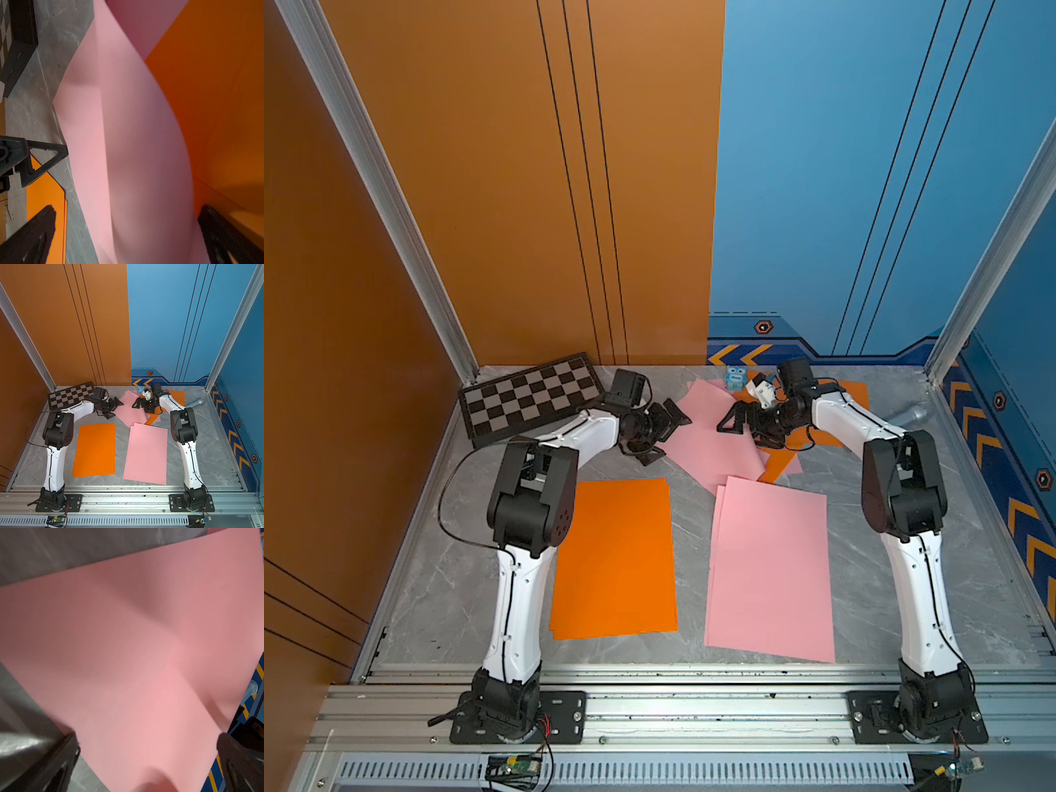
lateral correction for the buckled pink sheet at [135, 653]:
Left 9 mm.
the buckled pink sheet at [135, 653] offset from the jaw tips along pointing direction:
32 mm.
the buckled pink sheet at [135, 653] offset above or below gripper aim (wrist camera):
Up 43 mm.
